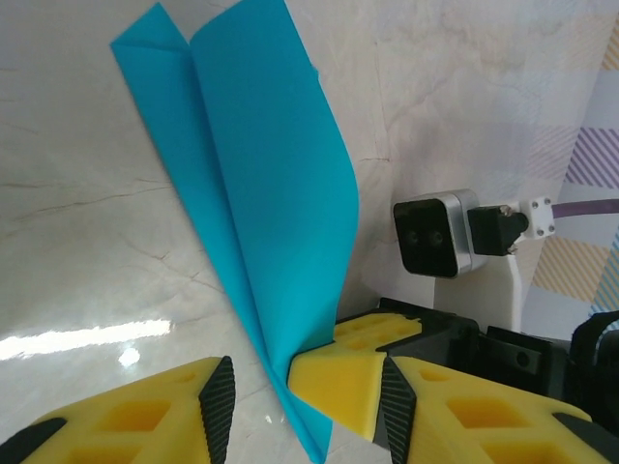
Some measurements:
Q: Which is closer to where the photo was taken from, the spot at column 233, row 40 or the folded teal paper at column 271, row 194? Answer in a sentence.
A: Between the spot at column 233, row 40 and the folded teal paper at column 271, row 194, the one more in the foreground is the spot at column 233, row 40.
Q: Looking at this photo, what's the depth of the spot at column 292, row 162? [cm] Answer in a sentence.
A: From the viewpoint of this photo, the spot at column 292, row 162 is 12.0 cm away.
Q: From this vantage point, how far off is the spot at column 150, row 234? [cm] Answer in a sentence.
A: The z-distance from the camera to the spot at column 150, row 234 is 11.8 cm.
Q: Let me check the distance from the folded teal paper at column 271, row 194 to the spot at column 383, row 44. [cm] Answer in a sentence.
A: The actual distance between the folded teal paper at column 271, row 194 and the spot at column 383, row 44 is close to 10.2 cm.
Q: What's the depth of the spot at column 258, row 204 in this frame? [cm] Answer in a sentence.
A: Along the camera's viewing axis, the spot at column 258, row 204 is 12.6 cm out.
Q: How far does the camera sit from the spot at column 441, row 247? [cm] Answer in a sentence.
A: Along the camera's viewing axis, the spot at column 441, row 247 is 18.7 cm out.
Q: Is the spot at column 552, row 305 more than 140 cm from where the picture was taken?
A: no
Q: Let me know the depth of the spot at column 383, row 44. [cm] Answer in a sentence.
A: The camera is separated from the spot at column 383, row 44 by 17.5 cm.
